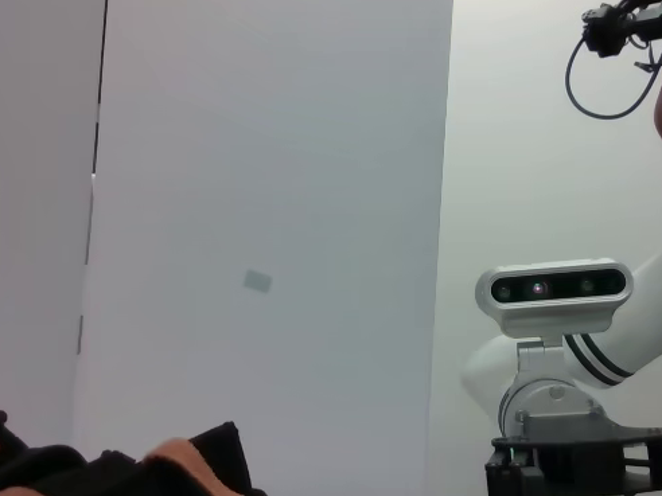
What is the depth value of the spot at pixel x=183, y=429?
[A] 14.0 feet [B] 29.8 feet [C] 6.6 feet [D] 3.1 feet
D
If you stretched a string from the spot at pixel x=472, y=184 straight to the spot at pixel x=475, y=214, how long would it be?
0.3 feet
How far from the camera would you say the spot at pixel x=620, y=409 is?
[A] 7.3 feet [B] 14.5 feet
A
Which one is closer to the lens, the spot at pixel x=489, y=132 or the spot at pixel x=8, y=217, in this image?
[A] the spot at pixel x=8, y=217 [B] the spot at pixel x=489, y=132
A
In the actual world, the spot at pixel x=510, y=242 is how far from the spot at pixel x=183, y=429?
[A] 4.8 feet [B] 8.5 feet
A
